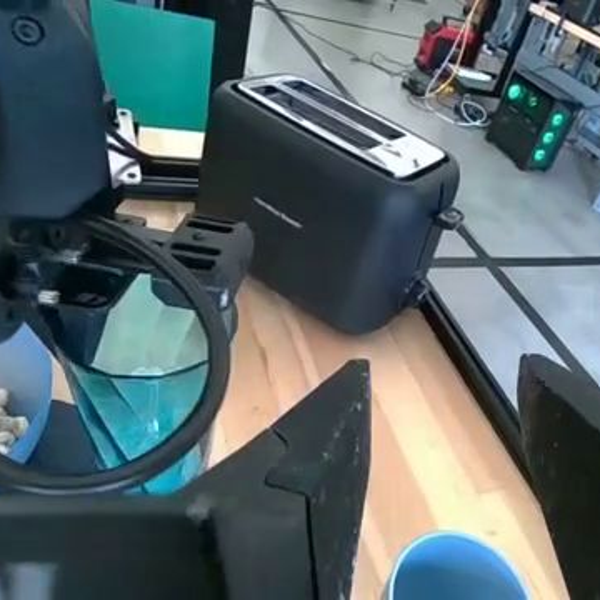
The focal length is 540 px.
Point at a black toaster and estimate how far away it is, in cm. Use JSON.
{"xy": [339, 185], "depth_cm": 45.8}
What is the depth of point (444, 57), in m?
4.175
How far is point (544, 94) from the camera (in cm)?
329.1
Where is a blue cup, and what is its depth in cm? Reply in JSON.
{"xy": [449, 567], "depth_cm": 29.7}
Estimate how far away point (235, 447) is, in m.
0.415
